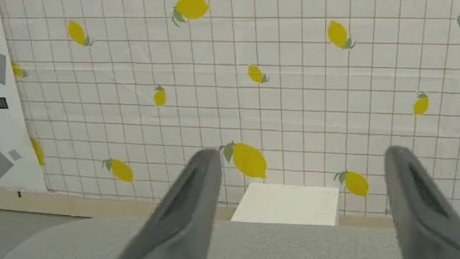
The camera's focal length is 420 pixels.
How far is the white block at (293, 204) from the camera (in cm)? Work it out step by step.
True size ≈ 21.8 cm
Opposite edges: (241, 202), (337, 206)
Size in the image = √((337 − 241)² + (206 − 202)²) = 96 px
Distance = focal length × true size ÷ size in the image = 420 × 21.8 ÷ 96 = 95.4 cm
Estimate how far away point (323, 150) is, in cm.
98.5
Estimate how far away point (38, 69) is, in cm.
102.2
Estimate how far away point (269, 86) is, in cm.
94.7
